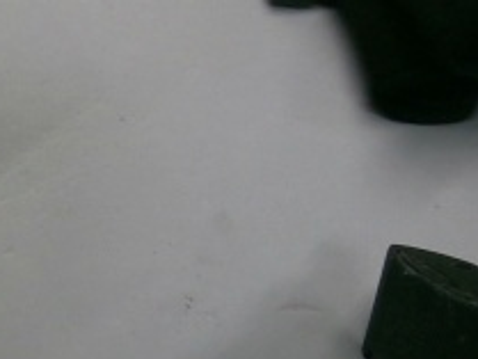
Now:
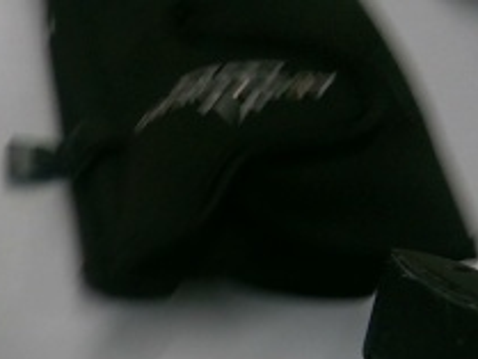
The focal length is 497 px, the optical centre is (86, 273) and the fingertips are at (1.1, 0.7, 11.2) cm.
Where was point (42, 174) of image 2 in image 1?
[301, 4]
